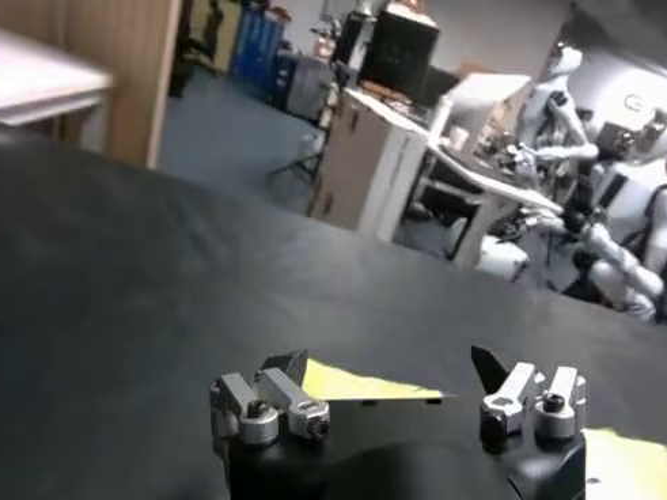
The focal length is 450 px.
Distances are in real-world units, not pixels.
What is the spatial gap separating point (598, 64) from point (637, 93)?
664mm

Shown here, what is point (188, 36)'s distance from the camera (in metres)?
6.48

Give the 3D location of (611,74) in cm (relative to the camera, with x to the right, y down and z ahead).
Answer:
(386.9, -244.4, 582.7)

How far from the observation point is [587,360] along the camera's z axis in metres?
0.48

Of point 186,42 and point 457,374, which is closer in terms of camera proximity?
point 457,374

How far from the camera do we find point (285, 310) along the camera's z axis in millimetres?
382

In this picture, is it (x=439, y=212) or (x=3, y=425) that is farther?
(x=439, y=212)

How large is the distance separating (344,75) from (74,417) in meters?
3.10

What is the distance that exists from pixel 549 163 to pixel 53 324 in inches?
115.59

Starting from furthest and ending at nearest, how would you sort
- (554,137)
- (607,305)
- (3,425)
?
(554,137), (607,305), (3,425)

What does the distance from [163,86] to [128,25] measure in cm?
17.5

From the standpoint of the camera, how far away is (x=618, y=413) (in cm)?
40.3

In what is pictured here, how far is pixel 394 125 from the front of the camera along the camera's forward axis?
1139mm

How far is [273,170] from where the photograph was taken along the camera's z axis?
11.731 ft

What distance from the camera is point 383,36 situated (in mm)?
2047

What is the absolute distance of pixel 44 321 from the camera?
11.36 inches

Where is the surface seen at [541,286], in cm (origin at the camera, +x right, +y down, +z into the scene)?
(152.6, 26.4, 313.7)

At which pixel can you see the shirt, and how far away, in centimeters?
(355, 385), 30.3 centimeters
